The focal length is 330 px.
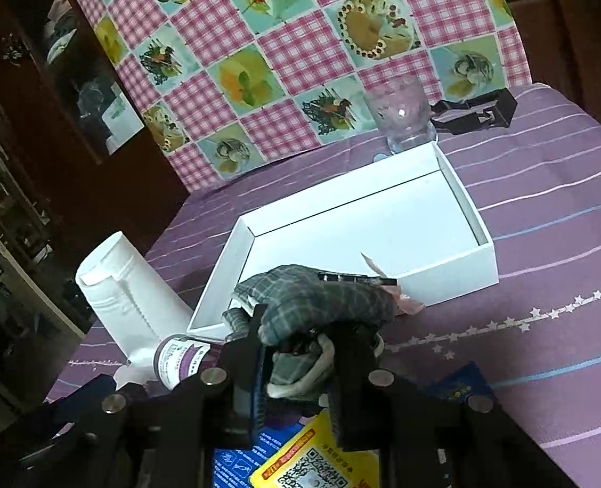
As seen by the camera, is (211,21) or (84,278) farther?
(211,21)

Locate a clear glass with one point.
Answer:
[398,115]

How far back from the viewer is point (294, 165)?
1.970 feet

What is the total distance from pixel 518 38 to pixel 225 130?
579 mm

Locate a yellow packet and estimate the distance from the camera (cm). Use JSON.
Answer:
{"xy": [313, 473], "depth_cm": 14.5}

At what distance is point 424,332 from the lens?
0.212 metres

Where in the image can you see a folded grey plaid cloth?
[319, 300]

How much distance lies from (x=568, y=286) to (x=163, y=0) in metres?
0.673

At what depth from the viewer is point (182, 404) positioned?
2.59 inches

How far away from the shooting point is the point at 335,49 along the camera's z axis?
451mm

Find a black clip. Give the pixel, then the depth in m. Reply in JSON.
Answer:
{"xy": [473, 112], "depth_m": 0.370}

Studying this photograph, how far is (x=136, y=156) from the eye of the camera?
754 mm

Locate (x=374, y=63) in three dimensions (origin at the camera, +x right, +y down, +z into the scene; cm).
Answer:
(12.0, -28.7, 45.7)

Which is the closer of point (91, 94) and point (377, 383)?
point (377, 383)

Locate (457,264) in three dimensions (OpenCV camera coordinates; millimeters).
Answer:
(102, 14, 196)

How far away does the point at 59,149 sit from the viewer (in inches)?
32.04

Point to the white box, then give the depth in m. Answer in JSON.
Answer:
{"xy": [452, 269], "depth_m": 0.200}

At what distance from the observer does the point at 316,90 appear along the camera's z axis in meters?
0.519

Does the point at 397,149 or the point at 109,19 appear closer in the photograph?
the point at 397,149

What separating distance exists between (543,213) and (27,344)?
4.088 metres

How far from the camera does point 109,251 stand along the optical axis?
264 millimetres

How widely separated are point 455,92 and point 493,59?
0.307ft
